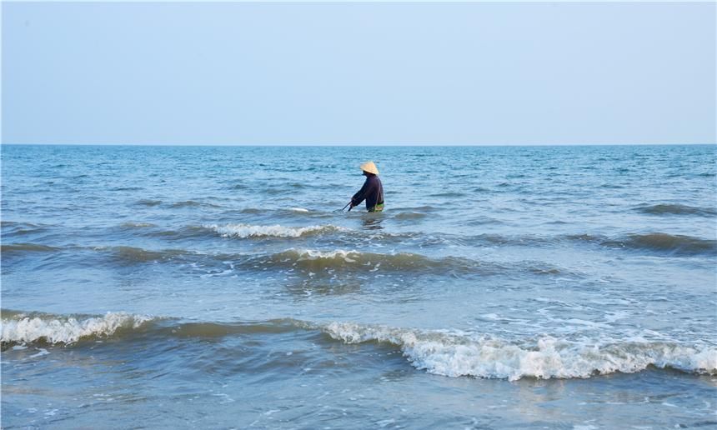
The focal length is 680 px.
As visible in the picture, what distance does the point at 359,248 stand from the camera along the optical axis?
11438mm

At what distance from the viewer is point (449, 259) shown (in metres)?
10.2

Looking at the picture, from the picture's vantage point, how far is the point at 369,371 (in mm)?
5641

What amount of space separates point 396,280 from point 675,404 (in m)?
4.88

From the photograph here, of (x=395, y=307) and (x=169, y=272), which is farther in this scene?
(x=169, y=272)

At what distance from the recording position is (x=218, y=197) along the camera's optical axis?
21438 mm

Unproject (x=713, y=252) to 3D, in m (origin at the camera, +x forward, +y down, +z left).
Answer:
(10.50, 0.59, -5.47)

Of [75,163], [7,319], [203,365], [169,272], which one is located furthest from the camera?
[75,163]

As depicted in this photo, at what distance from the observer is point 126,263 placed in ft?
35.0

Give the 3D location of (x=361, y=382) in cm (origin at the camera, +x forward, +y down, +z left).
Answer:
(535, 132, -2)

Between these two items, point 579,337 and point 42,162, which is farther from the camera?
point 42,162

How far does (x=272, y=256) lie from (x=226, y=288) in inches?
75.6

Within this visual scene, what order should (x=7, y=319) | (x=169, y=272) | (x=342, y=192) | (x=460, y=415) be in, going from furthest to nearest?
1. (x=342, y=192)
2. (x=169, y=272)
3. (x=7, y=319)
4. (x=460, y=415)

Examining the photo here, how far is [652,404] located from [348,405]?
7.01 ft

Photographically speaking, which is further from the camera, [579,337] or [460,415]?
[579,337]

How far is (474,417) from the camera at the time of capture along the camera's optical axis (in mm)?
4555

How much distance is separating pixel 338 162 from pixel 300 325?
43412 millimetres

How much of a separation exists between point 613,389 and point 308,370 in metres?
2.39

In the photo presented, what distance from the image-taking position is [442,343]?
608cm

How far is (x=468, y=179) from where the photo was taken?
27.9 m

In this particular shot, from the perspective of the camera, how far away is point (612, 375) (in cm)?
539

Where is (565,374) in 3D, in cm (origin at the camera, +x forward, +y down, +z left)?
(536, 126, -163)

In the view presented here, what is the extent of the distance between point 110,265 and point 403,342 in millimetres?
6135
